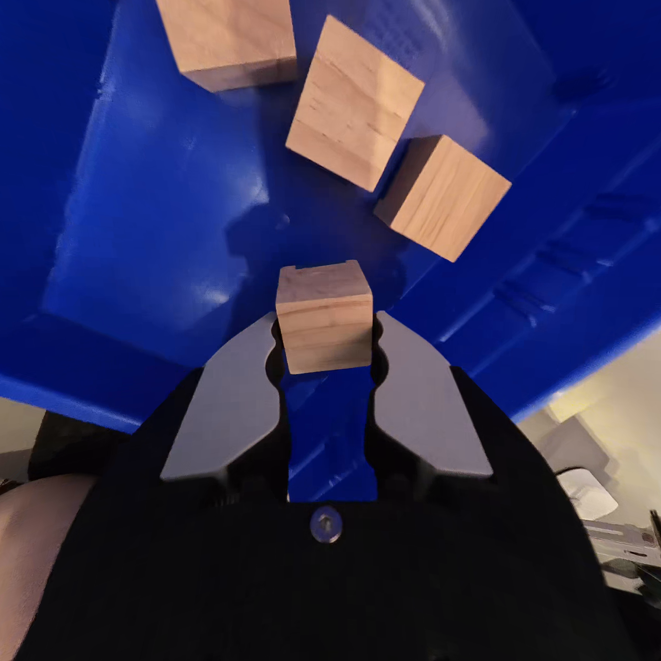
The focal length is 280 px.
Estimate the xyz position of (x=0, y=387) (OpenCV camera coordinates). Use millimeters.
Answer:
(-168, 29, 141)

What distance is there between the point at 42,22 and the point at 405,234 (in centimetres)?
14.2

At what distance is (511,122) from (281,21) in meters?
0.12

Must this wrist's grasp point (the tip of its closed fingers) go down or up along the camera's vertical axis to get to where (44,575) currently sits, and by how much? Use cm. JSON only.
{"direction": "down", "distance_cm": 16.1}

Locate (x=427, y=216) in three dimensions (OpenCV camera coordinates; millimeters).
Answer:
(43, -50, 122)

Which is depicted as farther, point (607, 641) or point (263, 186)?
point (263, 186)

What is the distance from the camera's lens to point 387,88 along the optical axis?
0.323 ft

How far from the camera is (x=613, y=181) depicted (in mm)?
112

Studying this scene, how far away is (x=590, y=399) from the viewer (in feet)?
0.90

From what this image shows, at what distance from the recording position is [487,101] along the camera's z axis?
134mm

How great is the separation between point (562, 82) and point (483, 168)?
69 mm

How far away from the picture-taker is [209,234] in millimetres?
156

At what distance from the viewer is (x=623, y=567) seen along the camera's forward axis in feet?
2.35

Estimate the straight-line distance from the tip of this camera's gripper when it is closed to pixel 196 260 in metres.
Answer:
0.09

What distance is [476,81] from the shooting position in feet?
0.42

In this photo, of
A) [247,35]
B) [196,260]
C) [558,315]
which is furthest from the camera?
[196,260]

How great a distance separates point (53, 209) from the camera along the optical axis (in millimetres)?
135

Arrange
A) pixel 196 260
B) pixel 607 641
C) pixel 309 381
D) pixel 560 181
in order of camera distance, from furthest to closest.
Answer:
pixel 309 381
pixel 196 260
pixel 560 181
pixel 607 641

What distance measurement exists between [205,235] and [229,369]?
0.325 ft

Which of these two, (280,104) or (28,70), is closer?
(28,70)

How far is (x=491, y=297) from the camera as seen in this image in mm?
134

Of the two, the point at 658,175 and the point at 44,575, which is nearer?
the point at 658,175

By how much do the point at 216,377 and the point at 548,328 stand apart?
0.13 metres

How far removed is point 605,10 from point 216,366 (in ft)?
0.61

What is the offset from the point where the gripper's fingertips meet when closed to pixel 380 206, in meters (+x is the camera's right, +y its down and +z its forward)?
(0.028, -0.059, 0.000)

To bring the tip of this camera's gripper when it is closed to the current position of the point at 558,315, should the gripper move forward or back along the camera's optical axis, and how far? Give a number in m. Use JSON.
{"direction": "back", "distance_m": 0.036}

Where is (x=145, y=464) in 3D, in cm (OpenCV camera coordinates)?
(-4.3, 3.1, 6.4)
